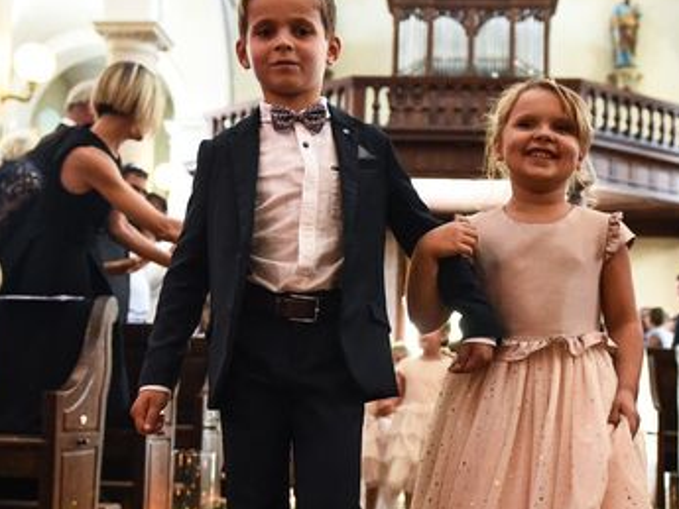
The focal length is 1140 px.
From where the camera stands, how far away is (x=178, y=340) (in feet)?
7.93

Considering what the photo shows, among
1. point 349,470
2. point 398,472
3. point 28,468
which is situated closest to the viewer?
point 349,470

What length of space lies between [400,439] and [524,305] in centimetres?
421

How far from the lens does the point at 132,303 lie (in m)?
7.18

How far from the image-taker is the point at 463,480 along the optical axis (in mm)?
2473

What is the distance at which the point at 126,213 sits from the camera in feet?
13.2

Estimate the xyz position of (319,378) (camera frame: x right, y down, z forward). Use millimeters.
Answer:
(-39, 249, 2282)

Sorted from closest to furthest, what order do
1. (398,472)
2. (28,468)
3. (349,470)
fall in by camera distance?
(349,470), (28,468), (398,472)

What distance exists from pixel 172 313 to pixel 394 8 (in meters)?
13.3

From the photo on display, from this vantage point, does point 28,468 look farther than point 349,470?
Yes

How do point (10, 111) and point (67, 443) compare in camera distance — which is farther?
point (10, 111)

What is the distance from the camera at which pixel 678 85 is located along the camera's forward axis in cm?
1745

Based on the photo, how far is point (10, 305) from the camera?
4280 millimetres

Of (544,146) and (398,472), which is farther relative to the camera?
(398,472)

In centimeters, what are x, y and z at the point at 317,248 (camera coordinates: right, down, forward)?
(-4, -1, 236)

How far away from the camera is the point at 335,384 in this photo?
228 centimetres

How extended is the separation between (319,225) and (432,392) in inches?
187

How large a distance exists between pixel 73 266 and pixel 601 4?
590 inches

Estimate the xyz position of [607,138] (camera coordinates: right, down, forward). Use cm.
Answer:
(322, -140, 1354)

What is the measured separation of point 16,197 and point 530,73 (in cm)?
1166

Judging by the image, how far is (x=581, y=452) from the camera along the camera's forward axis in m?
2.35

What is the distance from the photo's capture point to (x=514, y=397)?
2461 mm

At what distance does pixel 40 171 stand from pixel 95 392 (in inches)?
32.4
